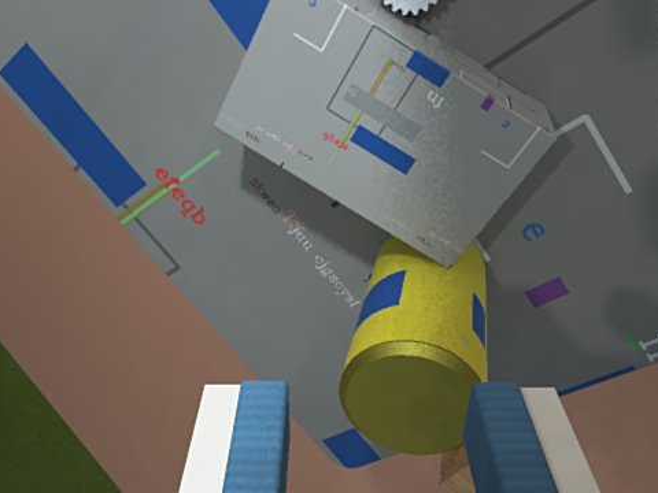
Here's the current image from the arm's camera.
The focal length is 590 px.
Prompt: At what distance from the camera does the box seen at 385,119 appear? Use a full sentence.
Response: The z-distance from the camera to the box seen at 385,119 is 27.2 centimetres.

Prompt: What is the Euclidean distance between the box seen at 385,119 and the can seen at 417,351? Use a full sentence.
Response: As the crow flies, the box seen at 385,119 to the can seen at 417,351 is 10.5 centimetres.

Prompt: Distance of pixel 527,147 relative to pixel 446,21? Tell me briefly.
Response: Straight-line distance, pixel 446,21 to pixel 527,147: 8.2 centimetres.

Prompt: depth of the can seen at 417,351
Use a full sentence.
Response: Seen from the camera, the can seen at 417,351 lies at a depth of 24.8 centimetres.

